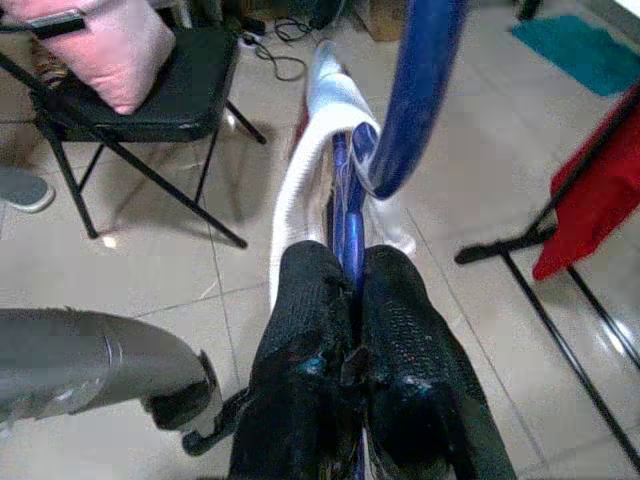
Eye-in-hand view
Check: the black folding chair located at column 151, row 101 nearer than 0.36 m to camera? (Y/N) N.
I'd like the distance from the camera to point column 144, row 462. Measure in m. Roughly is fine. ~0.79 m.
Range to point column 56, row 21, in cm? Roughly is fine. ~66 cm.
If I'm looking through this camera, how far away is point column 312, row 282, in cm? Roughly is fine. ~8 cm.
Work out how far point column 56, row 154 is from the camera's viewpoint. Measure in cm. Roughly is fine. ~84 cm.
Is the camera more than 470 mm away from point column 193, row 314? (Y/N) Y.
